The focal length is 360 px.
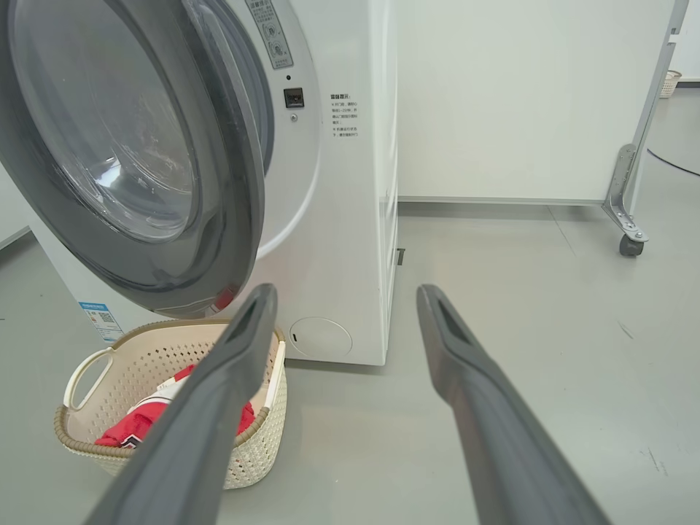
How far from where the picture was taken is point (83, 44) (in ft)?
1.342

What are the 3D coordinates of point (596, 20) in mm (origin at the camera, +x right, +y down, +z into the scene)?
(515, -505, 746)

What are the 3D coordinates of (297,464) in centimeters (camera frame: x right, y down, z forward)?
(-7.6, 29.1, 51.3)

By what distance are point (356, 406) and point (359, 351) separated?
0.088 meters

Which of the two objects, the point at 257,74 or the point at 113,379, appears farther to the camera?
the point at 113,379

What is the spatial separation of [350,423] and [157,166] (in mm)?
482

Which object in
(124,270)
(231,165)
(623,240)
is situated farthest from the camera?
(623,240)

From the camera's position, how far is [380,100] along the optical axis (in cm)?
38.9

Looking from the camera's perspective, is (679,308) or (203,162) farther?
(679,308)

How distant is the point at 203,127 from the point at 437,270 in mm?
716

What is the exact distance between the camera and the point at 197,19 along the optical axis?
0.718 ft

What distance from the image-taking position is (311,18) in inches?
13.09

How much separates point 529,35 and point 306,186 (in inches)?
27.03

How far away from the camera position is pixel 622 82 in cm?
80.7

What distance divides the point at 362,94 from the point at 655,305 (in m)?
0.766

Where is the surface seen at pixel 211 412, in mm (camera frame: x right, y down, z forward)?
(-26, 28, 66)

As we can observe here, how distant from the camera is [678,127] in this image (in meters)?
1.669

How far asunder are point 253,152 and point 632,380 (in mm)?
696

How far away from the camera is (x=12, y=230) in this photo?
1.054 meters

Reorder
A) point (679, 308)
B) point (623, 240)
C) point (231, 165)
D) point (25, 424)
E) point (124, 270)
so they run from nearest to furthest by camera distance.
1. point (231, 165)
2. point (124, 270)
3. point (25, 424)
4. point (679, 308)
5. point (623, 240)

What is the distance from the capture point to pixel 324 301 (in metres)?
0.543

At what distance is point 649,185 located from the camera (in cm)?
122.2

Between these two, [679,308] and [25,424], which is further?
[679,308]
